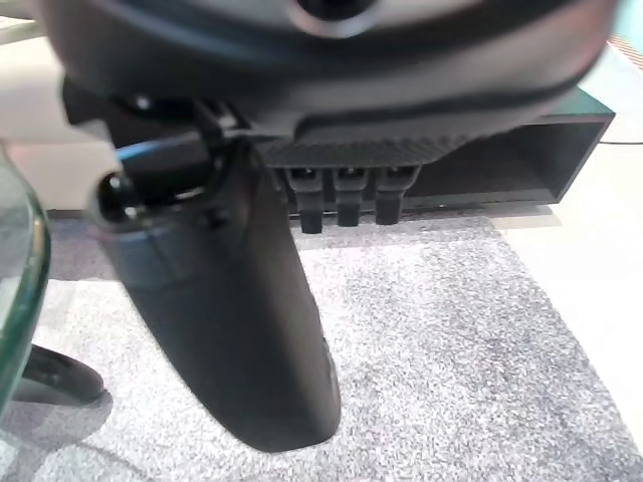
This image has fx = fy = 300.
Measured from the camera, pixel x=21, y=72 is 42.8 centimeters away.
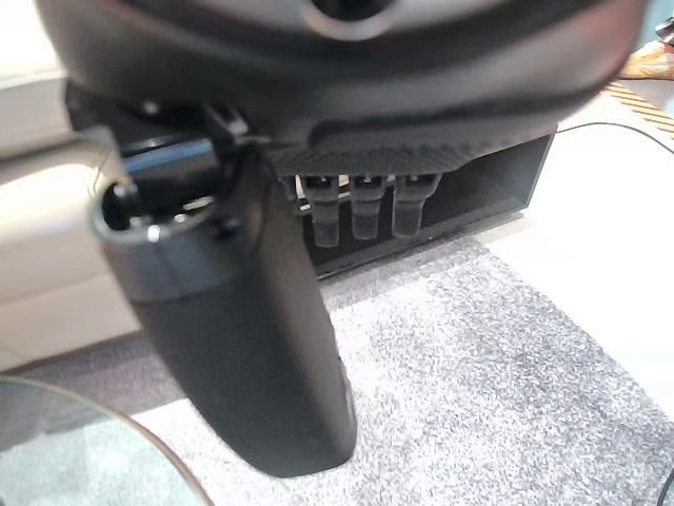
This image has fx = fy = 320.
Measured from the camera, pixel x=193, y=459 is 46.3 centimeters away.
